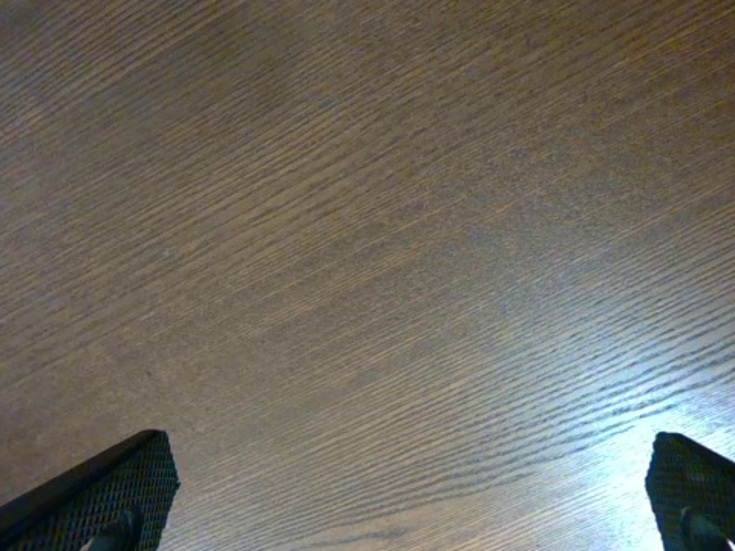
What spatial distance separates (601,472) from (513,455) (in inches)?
1.84

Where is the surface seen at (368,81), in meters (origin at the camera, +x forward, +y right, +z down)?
(0.226, 0.001, -0.088)

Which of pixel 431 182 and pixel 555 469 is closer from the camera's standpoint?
pixel 431 182

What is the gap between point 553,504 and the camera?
0.256 metres

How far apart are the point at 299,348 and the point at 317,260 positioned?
0.151 feet

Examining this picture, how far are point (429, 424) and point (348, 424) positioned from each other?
0.042 m

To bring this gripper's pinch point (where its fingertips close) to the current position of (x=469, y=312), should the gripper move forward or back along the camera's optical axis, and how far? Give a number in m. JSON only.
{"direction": "forward", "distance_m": 0.148}

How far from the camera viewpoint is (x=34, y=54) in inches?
9.36

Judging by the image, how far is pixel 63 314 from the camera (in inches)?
10.31

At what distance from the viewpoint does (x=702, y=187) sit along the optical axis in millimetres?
219

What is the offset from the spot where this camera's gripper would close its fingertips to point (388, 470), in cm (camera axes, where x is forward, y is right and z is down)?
(16.8, 0.4, 6.9)

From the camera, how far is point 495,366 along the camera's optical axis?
0.246 m

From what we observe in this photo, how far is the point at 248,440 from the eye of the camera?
10.51 inches

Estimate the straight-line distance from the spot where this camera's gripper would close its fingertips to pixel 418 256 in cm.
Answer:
15.2

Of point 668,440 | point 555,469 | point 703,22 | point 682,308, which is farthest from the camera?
point 555,469

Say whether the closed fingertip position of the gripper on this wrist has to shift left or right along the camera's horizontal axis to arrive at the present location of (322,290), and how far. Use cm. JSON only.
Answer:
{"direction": "left", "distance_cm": 2.9}

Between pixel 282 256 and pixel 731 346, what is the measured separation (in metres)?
0.226

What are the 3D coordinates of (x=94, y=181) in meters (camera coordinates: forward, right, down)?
(0.247, -0.130, -0.045)

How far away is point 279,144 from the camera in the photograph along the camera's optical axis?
0.771ft

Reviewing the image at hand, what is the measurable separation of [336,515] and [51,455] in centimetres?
15.6

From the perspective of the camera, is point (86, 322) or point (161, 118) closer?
point (161, 118)

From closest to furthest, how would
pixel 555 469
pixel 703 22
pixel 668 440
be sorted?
pixel 668 440 → pixel 703 22 → pixel 555 469

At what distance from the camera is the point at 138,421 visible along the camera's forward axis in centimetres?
27.0

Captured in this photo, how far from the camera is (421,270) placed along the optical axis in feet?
0.789

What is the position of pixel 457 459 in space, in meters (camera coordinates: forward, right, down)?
(0.257, 0.047, 0.097)

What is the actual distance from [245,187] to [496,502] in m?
0.207

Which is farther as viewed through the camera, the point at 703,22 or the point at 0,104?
the point at 0,104
